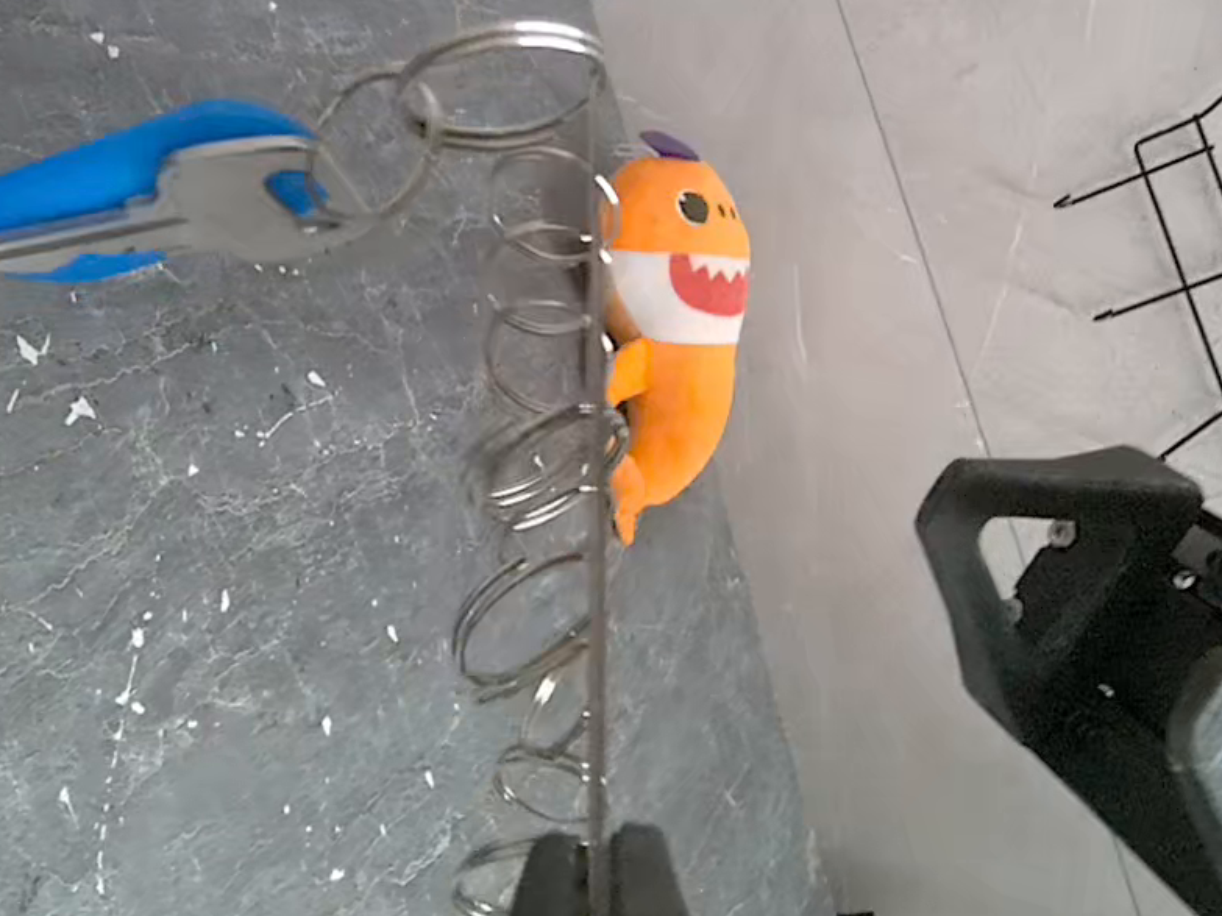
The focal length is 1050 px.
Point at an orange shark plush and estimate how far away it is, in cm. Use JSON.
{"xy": [681, 237], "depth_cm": 64.1}
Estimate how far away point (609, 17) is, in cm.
90.6
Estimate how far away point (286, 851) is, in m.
0.361
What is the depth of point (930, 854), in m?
0.733
